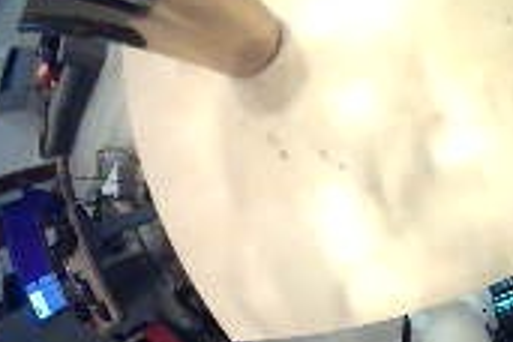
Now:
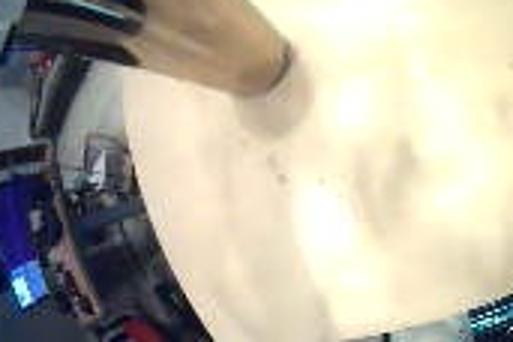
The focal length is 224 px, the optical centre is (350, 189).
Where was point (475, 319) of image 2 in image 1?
[498, 298]
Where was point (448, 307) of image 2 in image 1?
[470, 283]
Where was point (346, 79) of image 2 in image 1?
[343, 50]
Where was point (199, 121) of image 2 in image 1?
[202, 108]
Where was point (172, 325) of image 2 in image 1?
[192, 329]
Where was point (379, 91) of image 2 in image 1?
[377, 58]
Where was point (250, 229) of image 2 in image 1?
[256, 212]
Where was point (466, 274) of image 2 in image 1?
[486, 249]
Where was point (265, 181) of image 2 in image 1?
[267, 158]
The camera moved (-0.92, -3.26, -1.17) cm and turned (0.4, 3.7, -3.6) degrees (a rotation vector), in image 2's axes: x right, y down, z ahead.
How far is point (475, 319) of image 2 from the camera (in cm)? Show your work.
Same point in image 1: (498, 298)
Lens distortion: too large to triangulate
Estimated depth: about 34.2 cm
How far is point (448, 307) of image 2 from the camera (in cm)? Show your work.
Same point in image 1: (470, 283)
Lens distortion: too large to triangulate
Estimated depth: about 28.9 cm
